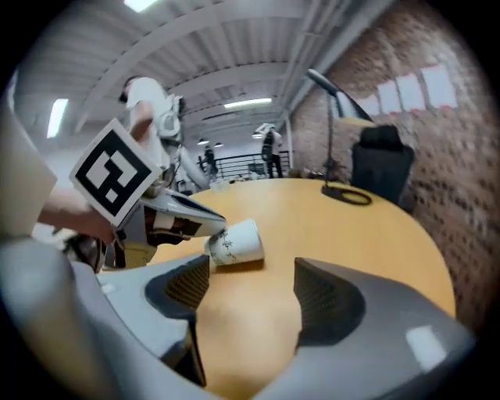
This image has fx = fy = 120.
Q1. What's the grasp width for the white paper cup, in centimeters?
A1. Around 6.0 cm across.

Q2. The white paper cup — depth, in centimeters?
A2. That's 16.9 cm.

